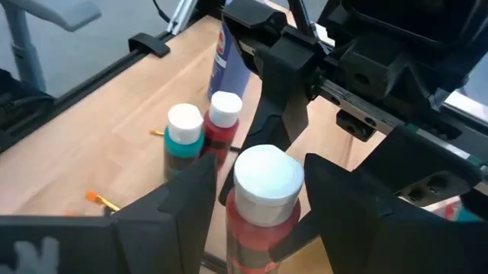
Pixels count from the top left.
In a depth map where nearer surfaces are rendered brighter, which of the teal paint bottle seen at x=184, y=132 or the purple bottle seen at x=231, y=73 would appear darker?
the purple bottle
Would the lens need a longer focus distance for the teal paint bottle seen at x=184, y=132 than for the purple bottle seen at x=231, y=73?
no
